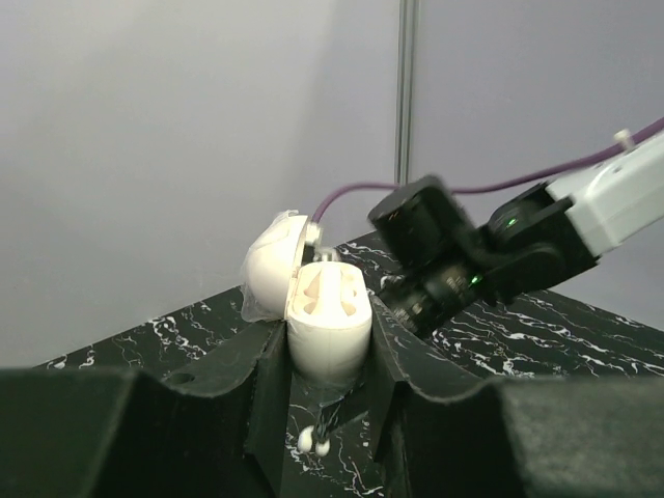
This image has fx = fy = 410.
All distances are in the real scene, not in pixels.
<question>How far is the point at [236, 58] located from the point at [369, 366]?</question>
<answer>approx 692 mm</answer>
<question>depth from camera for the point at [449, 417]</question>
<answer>Maybe 53 mm.</answer>
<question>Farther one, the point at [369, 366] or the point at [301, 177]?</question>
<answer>The point at [301, 177] is more distant.</answer>
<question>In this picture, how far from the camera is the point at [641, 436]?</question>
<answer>It's 31 mm away.</answer>
